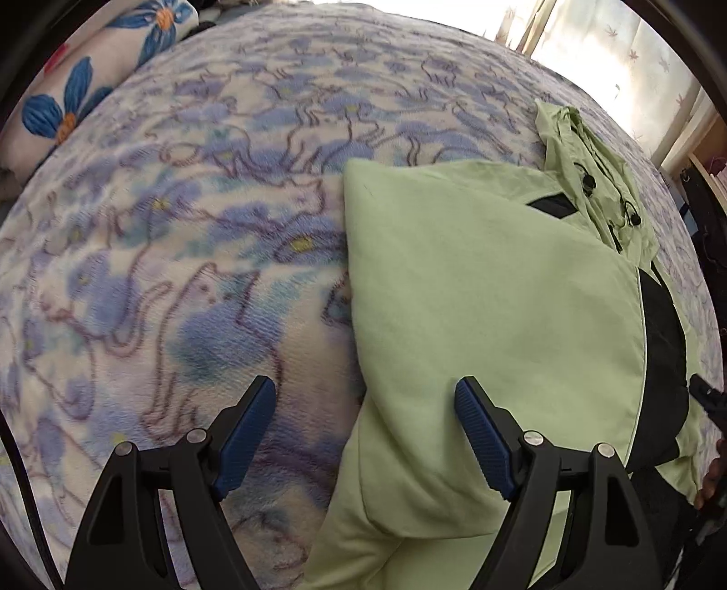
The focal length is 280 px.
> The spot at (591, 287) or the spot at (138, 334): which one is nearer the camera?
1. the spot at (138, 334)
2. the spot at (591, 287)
1
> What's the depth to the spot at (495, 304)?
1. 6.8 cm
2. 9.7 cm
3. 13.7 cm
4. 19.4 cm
3
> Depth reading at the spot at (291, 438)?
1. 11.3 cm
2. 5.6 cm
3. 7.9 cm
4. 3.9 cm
1
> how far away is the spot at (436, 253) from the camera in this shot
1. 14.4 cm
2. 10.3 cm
1
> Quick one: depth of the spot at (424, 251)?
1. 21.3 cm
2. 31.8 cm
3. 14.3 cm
3
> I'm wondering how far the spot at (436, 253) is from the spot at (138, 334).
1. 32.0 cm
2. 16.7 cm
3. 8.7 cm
2
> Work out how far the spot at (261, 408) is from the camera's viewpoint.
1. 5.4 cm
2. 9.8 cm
2
